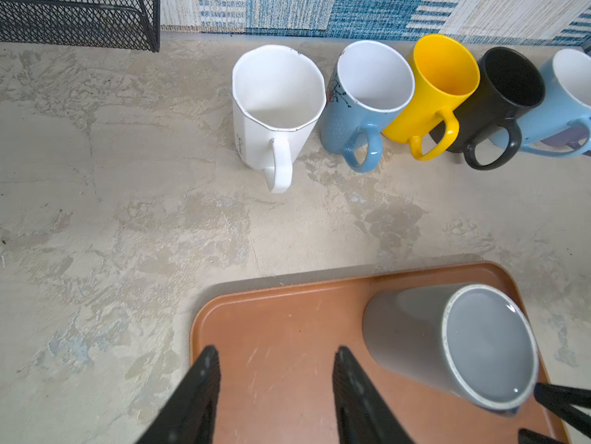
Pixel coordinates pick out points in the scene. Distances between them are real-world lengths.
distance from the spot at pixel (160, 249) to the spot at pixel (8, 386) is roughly 161 mm
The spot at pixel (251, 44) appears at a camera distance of 373 mm.
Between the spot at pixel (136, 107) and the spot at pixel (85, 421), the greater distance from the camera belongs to the spot at pixel (136, 107).
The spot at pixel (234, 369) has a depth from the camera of 257 mm.
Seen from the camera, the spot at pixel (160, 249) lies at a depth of 273 mm.
